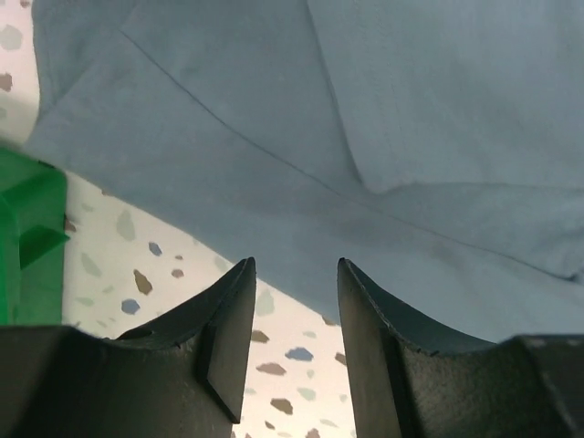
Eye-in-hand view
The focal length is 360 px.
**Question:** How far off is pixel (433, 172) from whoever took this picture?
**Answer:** Approx. 17.2 cm.

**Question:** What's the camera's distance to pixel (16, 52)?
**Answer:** Approx. 17.8 cm.

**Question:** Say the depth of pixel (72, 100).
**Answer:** Approx. 18.5 cm.

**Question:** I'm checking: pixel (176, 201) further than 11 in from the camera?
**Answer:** No.

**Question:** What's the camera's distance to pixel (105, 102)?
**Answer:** Approx. 18.2 cm.

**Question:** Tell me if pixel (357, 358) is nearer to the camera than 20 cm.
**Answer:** Yes.

